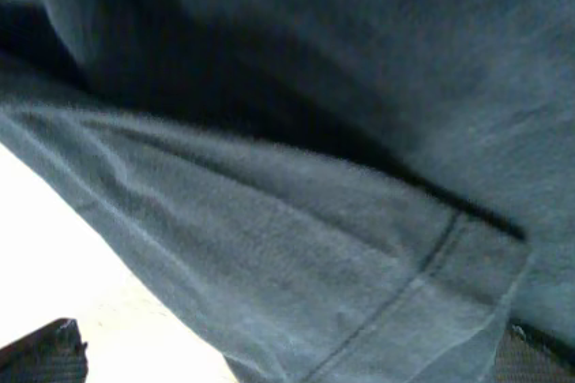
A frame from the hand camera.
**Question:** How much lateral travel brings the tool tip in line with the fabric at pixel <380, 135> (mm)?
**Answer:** right: 29 millimetres

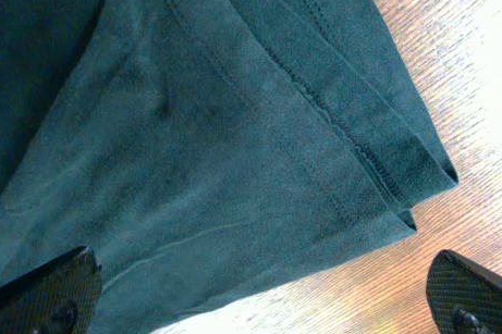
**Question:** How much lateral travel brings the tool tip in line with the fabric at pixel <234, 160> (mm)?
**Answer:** left: 16 millimetres

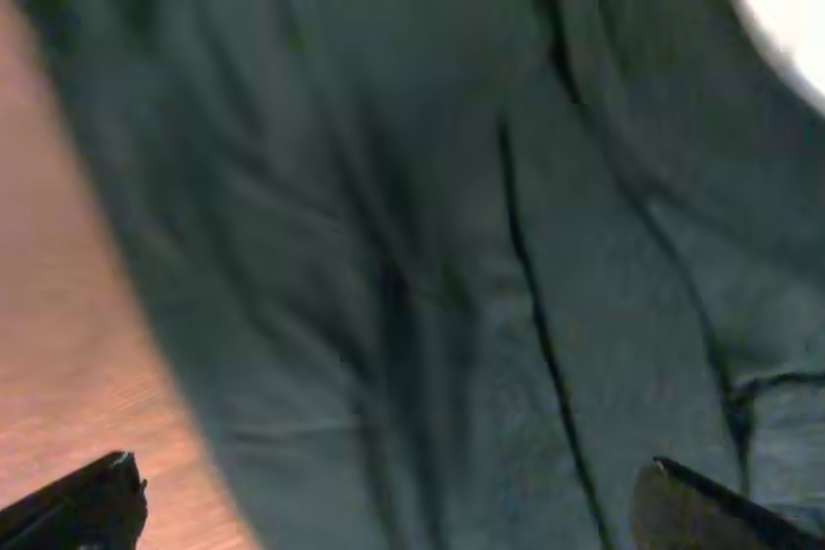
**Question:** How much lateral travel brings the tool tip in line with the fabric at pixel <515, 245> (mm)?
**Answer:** right: 45 millimetres

